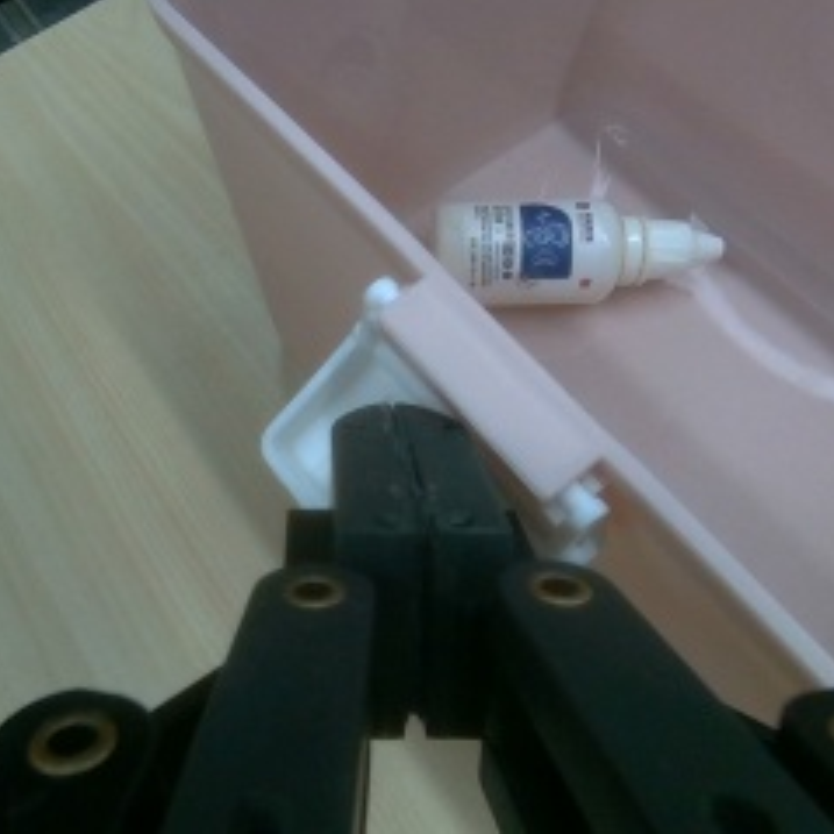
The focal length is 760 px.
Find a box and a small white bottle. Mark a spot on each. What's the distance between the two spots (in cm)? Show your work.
Box: at (804, 399), depth ≈ 21.4 cm
Small white bottle: at (532, 252), depth ≈ 21.1 cm
Offset across the image ≈ 8.8 cm
Depth offset = 21.4 − 21.1 = 0.3 cm
Straight-line distance = √(offset across the image² + depth offset²) = √(8.8² + 0.3²) = 8.8 cm
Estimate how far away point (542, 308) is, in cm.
23.5
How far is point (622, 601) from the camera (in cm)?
6.8
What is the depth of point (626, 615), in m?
0.066
